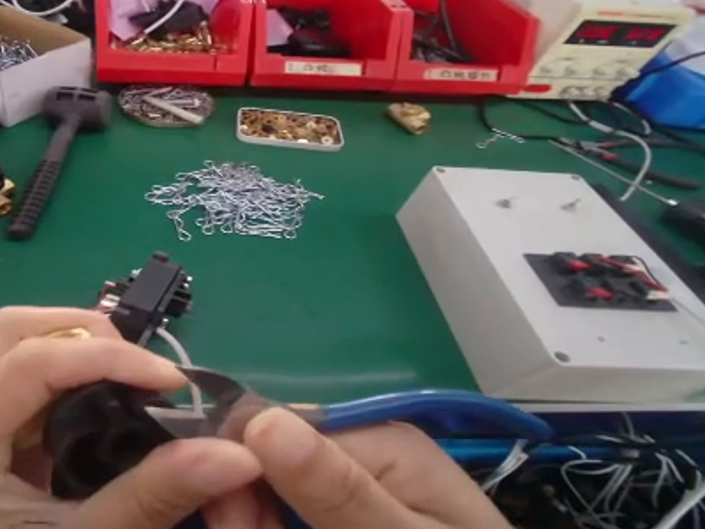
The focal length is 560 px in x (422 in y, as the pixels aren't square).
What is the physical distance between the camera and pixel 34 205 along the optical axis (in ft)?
1.208

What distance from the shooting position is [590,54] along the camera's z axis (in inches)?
27.11

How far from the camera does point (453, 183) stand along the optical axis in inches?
17.82

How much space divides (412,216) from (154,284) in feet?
0.787

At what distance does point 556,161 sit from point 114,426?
60.0 centimetres

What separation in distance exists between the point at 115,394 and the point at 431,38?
757 mm

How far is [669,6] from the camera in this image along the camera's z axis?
2.168 feet

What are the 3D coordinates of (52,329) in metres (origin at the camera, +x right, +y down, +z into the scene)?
(-0.088, 0.028, 0.156)

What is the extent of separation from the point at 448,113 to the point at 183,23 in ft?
1.096

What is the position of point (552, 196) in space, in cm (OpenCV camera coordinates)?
(13.5, -6.9, 46.9)

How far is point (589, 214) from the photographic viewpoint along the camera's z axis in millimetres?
462

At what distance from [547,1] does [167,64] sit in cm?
42.8

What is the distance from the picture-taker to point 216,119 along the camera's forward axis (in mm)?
534

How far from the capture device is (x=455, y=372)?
1.383ft

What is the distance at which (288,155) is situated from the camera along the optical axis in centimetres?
53.3

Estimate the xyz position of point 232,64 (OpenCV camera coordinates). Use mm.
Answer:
(-116, -273, 541)

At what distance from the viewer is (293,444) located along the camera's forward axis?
143mm
